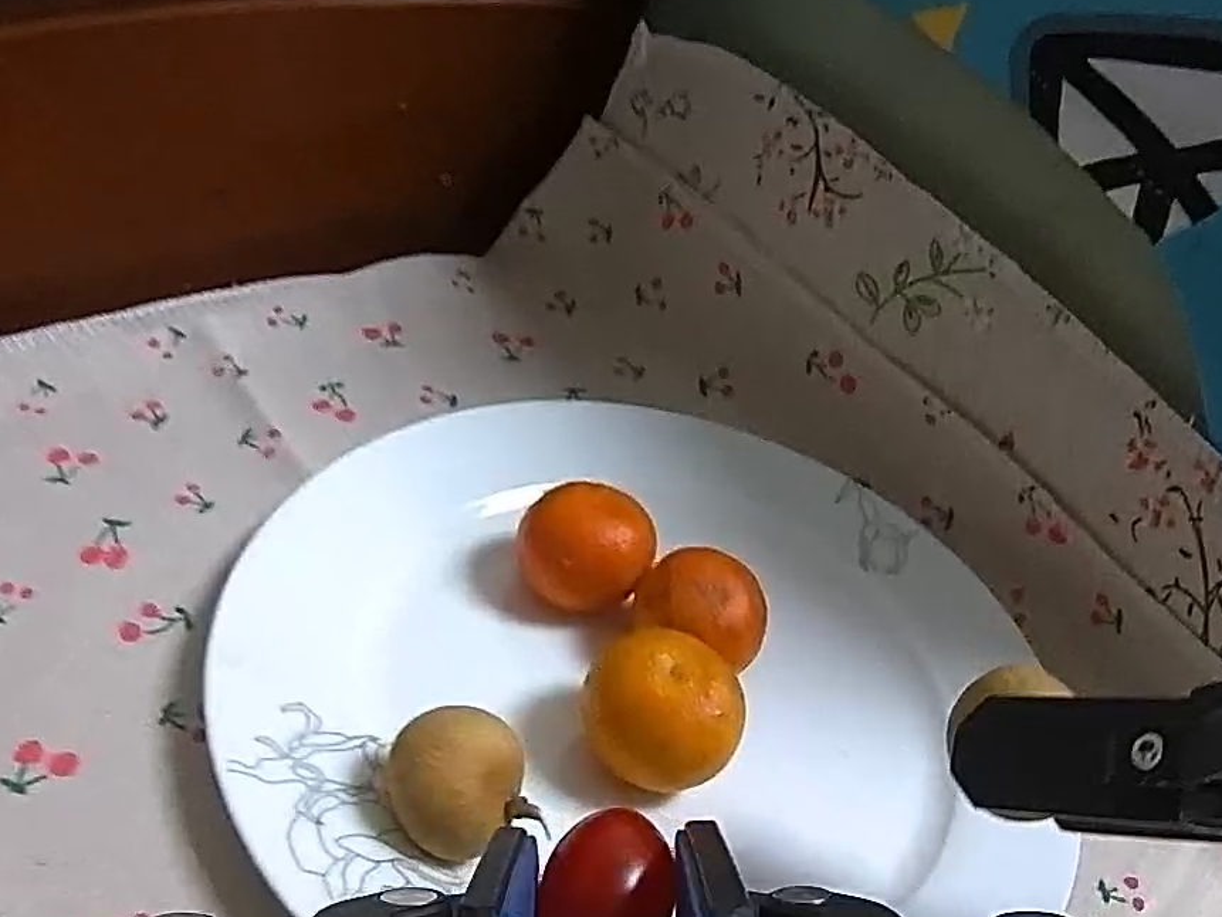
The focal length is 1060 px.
How wide should I open the fingers to get around the orange @ (664, 707) in centimeters?
Probably around 3.4 cm.
When you look at this picture and think about how far things are from the camera, which would you say is nearer, the white plate or the orange @ (664, 707)?
The orange is closer to the camera.
How distant is the orange @ (664, 707) from the white plate @ (372, 605) in centimeters?
It comes to 7.8 cm.
